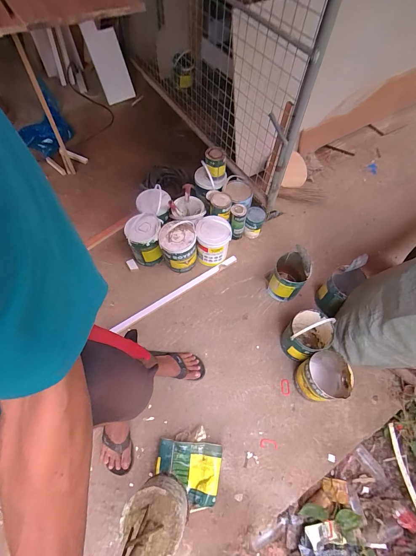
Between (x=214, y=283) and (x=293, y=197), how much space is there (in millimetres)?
709

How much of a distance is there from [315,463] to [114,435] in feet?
2.492

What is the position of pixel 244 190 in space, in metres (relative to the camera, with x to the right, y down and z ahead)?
(0.188, -0.449, 1.433)

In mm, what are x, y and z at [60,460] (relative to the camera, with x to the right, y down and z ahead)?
(-136, 169, 257)

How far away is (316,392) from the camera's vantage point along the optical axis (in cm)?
102.1

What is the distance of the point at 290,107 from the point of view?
106.3 cm

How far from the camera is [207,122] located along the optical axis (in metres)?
1.608

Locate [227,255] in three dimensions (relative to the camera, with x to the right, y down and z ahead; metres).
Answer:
(0.104, -0.118, 1.475)

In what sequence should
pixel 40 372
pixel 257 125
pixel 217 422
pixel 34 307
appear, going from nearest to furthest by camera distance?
pixel 34 307 → pixel 40 372 → pixel 217 422 → pixel 257 125

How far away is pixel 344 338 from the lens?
3.600ft

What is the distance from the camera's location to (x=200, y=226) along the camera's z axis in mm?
1315

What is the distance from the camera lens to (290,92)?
1.020 meters

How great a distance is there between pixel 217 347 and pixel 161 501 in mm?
611

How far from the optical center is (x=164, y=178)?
1.714 meters

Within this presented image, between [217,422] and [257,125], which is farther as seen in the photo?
[257,125]

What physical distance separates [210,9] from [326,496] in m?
2.132

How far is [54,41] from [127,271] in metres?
1.742

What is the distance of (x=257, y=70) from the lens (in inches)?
44.63

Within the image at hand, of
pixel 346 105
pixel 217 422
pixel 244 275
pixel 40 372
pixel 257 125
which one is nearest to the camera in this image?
pixel 40 372

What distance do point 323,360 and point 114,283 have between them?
3.342 feet

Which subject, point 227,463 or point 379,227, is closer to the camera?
point 227,463

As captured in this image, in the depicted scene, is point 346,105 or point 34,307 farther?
point 346,105

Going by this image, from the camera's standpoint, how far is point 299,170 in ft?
5.346
